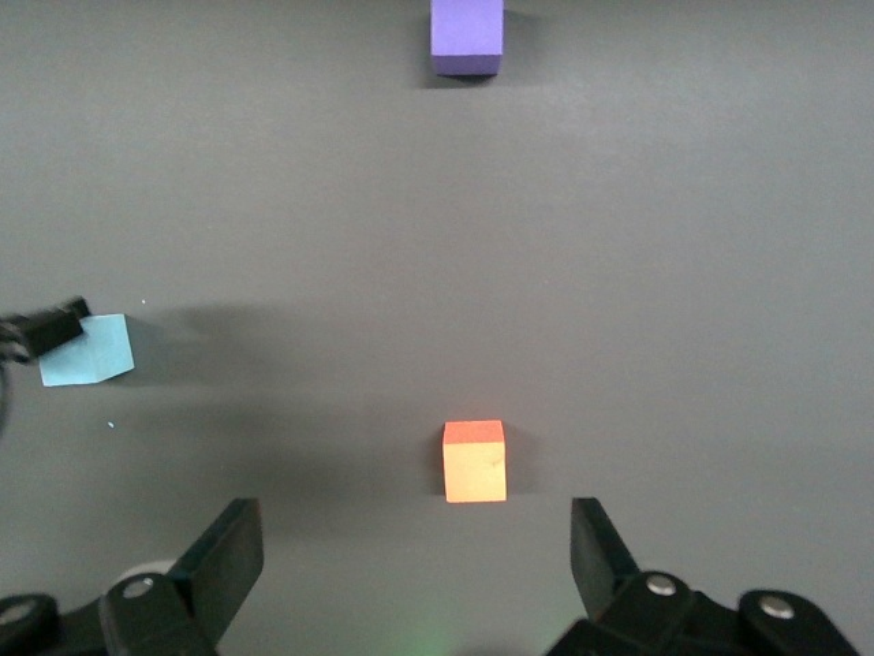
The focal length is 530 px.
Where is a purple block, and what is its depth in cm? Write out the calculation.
Location: (467, 33)
Opposite edges: (430, 38), (503, 38)
Span in pixels = 503 - 430 = 73 px
Real span ≈ 6.3 cm
Depth = focal length × real span / span in pixels = 530 × 6.3 / 73 = 45.7 cm
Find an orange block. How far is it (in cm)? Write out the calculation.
Location: (474, 461)
Opposite edges: (472, 422), (476, 502)
Span in pixels = √((476 - 472)² + (502 - 422)²) = 80 px
Real span ≈ 8.2 cm
Depth = focal length × real span / span in pixels = 530 × 8.2 / 80 = 54.3 cm
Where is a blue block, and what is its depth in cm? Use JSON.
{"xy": [89, 349], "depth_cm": 52.4}
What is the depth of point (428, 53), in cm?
51.2
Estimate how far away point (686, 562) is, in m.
0.598
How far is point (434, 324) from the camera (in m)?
0.562
